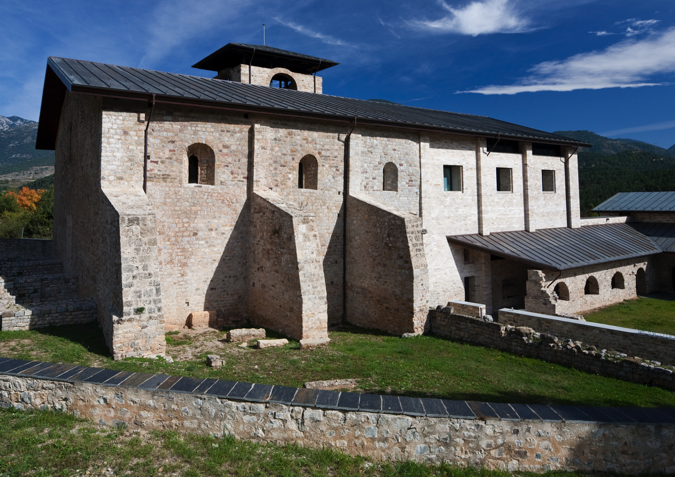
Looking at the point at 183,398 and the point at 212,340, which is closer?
the point at 183,398

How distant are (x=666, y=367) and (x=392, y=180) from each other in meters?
9.39

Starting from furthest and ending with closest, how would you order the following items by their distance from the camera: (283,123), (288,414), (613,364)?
1. (283,123)
2. (613,364)
3. (288,414)

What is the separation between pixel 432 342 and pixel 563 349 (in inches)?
123

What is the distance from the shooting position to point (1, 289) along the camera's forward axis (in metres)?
12.1

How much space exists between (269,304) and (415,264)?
165 inches

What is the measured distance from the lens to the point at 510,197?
18.2 m

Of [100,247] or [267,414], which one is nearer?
[267,414]

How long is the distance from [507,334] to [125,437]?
884 centimetres

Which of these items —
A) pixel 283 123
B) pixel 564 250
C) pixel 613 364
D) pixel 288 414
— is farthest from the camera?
pixel 564 250

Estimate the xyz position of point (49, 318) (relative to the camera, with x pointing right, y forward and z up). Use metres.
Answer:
(-7.05, 10.55, -1.97)

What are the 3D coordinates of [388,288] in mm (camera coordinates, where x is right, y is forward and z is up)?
(1499, 12766, -1492)

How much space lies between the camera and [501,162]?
18.0m

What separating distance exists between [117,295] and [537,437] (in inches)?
308

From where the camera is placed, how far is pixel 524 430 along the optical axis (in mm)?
4656

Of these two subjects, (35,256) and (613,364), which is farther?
(35,256)

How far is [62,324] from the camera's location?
10648 mm

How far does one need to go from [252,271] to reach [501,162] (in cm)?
1159

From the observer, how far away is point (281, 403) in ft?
15.4

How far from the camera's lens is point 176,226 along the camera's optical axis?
1140cm

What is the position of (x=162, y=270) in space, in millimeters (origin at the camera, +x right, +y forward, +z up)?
(-4564, 11258, -846)

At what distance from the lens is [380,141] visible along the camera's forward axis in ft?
48.2

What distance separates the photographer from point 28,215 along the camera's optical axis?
134ft
